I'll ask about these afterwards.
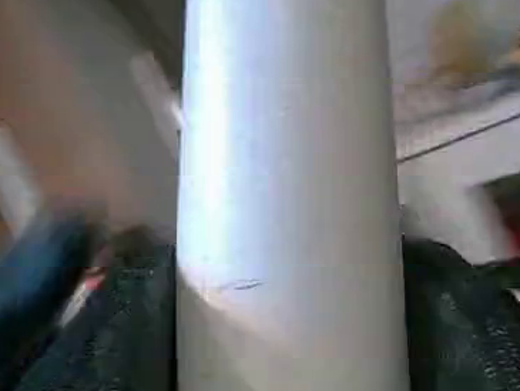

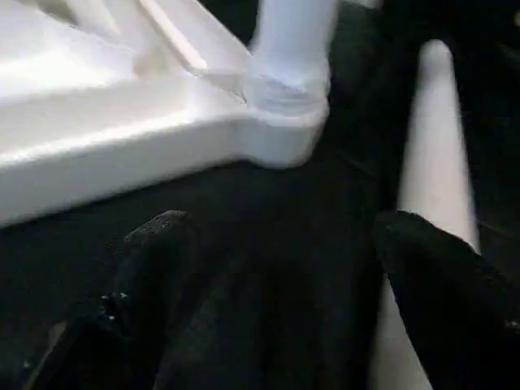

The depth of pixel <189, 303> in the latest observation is 174 mm.
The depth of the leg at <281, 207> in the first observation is 82 mm.
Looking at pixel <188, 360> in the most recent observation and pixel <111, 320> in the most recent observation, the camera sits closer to pixel <111, 320> in the most recent observation.
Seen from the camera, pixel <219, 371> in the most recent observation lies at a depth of 152 mm.
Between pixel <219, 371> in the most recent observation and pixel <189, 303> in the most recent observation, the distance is 39 mm.
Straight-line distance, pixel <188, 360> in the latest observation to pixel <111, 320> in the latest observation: 107 mm.
